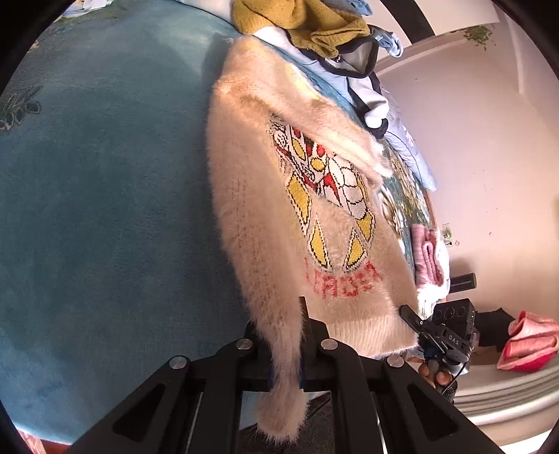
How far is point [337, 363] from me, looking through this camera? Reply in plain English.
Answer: Estimated at 67 millimeters.
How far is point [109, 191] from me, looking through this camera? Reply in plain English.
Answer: Estimated at 109 millimeters.
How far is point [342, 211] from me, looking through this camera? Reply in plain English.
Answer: Estimated at 258 millimeters.
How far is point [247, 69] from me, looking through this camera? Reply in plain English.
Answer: Estimated at 198 millimeters.
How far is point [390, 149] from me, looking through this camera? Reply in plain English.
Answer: Estimated at 659 millimeters.
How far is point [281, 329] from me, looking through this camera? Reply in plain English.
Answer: Estimated at 88 millimeters.
